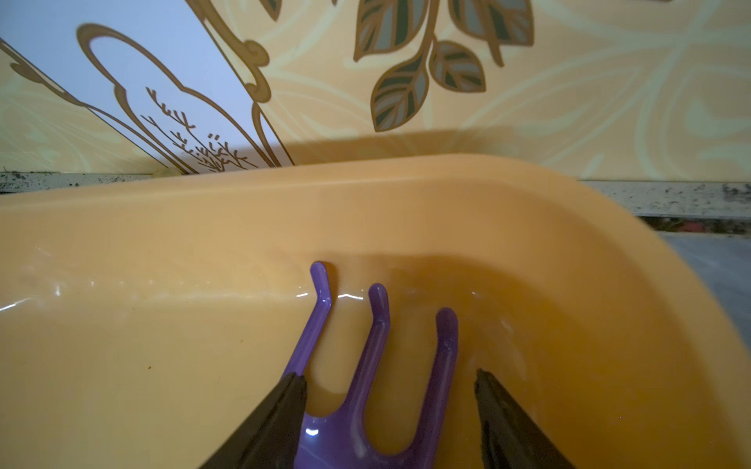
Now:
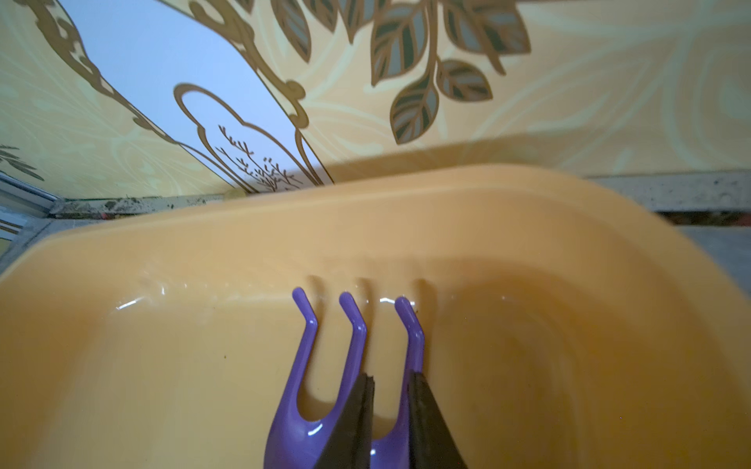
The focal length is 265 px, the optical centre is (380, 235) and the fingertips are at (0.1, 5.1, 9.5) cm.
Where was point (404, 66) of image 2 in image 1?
[395, 41]
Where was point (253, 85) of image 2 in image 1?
[198, 40]
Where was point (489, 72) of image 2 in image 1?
[486, 62]
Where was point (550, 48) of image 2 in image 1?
[552, 43]
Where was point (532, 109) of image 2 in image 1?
[522, 107]
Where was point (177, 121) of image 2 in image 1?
[83, 76]
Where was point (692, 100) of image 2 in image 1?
[664, 113]
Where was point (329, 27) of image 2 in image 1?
out of view
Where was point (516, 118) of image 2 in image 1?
[505, 114]
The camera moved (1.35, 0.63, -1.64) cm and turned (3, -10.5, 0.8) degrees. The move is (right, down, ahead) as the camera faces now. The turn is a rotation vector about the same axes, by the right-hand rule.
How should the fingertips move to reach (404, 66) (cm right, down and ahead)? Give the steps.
Match in image 1: (395, 41)
Lens distortion: small
Without the rotation = (395, 41) rotated by (-3, 10.5, -0.8) degrees = (441, 56)
Shift in x = 441 - 404 = 37 px
Pixels from centre = 441 - 380 = 61 px
Depth = (focal length * move right - pixels from centre * move ahead) / shift = (265 * 1.35 - 61 * (-1.64)) / 37 = (357.75 - (-100.04)) / 37 = 457.79 / 37 = 12.4 cm
Right of the camera ≈ 1.1 cm
Down from the camera ≈ -7.4 cm
Offset = (right, down, depth) - fingertips = (1.1, -7.4, 12.4) - (0.1, 5.1, 9.5) = (1.0, -12.5, 2.9) cm
Would the fingertips close on that exact spot? no
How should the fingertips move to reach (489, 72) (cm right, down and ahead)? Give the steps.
Match in image 1: (486, 62)
Lens distortion: small
Without the rotation = (486, 62) rotated by (-3, 10.5, -0.8) degrees = (540, 64)
Shift in x = 540 - 489 = 51 px
Pixels from centre = 540 - 380 = 160 px
Depth = (focal length * move right - pixels from centre * move ahead) / shift = (265 * 1.35 - 160 * (-1.64)) / 51 = (357.75 - (-262.4)) / 51 = 620.15 / 51 = 12.2 cm
Right of the camera ≈ 5.0 cm
Down from the camera ≈ -7.0 cm
Offset = (right, down, depth) - fingertips = (5.0, -7.0, 12.2) - (0.1, 5.1, 9.5) = (4.9, -12.1, 2.7) cm
Would the fingertips close on that exact spot? no
